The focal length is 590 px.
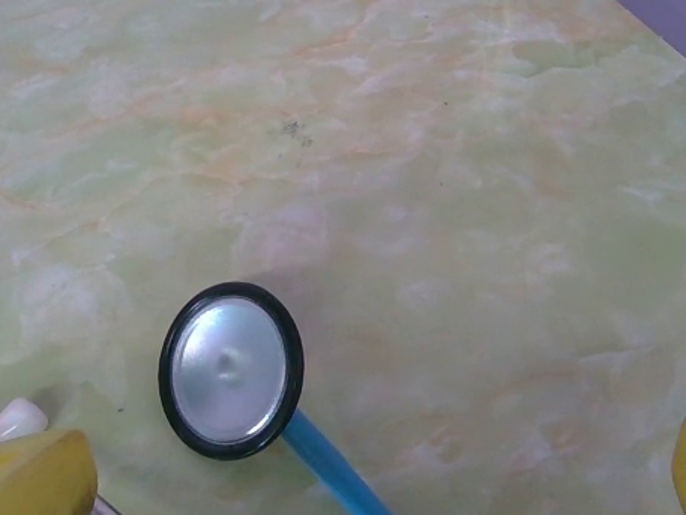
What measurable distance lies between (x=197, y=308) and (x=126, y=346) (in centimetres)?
3.3

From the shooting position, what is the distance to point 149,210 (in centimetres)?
21.7

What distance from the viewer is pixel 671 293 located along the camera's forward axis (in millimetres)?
184

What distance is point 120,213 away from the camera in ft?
0.712

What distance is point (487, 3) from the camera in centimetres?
29.9

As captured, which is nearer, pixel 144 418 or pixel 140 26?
pixel 144 418

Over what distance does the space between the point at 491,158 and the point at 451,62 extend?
67mm

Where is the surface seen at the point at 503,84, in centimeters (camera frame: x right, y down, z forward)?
(7.2, -7.7, 25.5)

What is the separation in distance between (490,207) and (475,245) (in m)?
0.019

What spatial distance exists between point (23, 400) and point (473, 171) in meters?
0.165

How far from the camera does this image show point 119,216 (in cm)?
21.6

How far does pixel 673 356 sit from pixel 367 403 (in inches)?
3.63

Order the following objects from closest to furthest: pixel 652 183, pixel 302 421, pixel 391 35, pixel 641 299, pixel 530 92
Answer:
pixel 302 421
pixel 641 299
pixel 652 183
pixel 530 92
pixel 391 35

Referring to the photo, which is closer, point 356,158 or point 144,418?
point 144,418

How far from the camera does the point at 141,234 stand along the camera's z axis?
0.690ft

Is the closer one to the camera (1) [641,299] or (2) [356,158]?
(1) [641,299]

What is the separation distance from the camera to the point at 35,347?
0.184m

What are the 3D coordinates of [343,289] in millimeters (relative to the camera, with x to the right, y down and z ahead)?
(0, 10, 192)

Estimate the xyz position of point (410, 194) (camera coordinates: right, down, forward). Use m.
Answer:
(0.025, -0.024, 0.216)

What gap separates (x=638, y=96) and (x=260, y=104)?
16.6 centimetres

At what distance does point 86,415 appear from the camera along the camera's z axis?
0.556 ft

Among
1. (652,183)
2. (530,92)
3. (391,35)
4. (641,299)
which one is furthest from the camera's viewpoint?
(391,35)

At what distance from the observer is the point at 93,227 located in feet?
0.701
